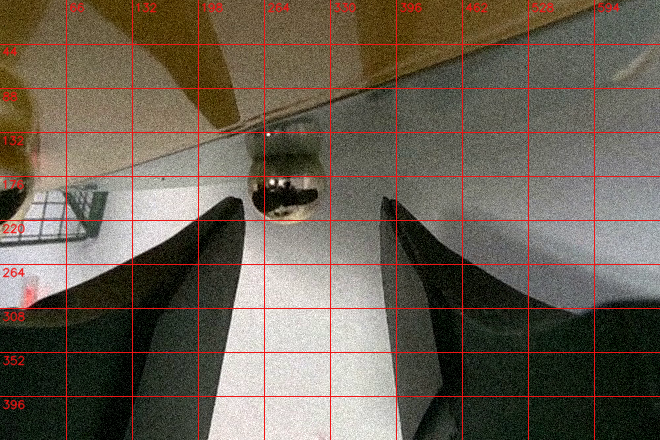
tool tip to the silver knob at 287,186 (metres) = 0.011
